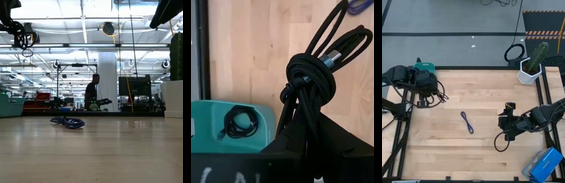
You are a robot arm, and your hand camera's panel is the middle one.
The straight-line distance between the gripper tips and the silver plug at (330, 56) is 5 centimetres.
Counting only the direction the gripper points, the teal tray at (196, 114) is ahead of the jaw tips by 25 centimetres.
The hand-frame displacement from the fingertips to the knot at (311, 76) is 0 centimetres right, 3 centimetres up and 0 centimetres forward.
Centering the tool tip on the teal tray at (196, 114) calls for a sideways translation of 24 centimetres left.
